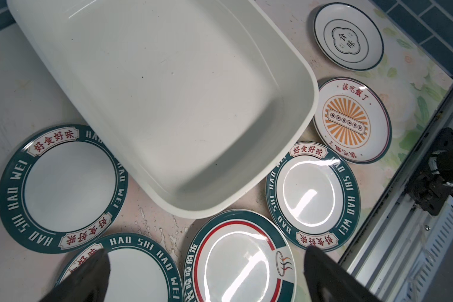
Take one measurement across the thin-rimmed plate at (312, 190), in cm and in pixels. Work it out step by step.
Real span: about 18.2 cm
Opposite edges: (284, 234), (346, 163)
Span in the image = sqrt((346 - 284)^2 + (234 - 163)^2) = 94 px
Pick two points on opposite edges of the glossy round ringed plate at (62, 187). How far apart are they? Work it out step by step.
Real span: about 17.9 cm
Opposite edges: (22, 146), (96, 237)
Span in the image = sqrt((96 - 22)^2 + (237 - 146)^2) = 117 px
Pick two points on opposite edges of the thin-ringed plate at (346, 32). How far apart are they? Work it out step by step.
Real span: about 18.7 cm
Opposite edges: (320, 9), (376, 65)
Span in the image = sqrt((376 - 320)^2 + (65 - 9)^2) = 79 px
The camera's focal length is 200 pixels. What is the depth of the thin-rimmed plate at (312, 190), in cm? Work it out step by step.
Distance = focal length * real span / span in the image = 200 * 18.2 / 94 = 38.7 cm
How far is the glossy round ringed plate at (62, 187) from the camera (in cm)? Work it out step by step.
Distance = focal length * real span / span in the image = 200 * 17.9 / 117 = 30.6 cm
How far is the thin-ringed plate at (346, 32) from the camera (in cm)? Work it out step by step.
Distance = focal length * real span / span in the image = 200 * 18.7 / 79 = 47.3 cm
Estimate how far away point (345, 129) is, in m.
0.43
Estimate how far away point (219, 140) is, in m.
0.37
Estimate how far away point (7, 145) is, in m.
0.32
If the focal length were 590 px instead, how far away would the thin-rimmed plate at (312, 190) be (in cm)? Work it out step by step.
Distance = focal length * real span / span in the image = 590 * 18.2 / 94 = 114.2 cm
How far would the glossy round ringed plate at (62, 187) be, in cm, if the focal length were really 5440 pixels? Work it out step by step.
Distance = focal length * real span / span in the image = 5440 * 17.9 / 117 = 832.3 cm
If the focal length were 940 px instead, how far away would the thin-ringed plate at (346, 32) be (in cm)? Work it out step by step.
Distance = focal length * real span / span in the image = 940 * 18.7 / 79 = 222.5 cm
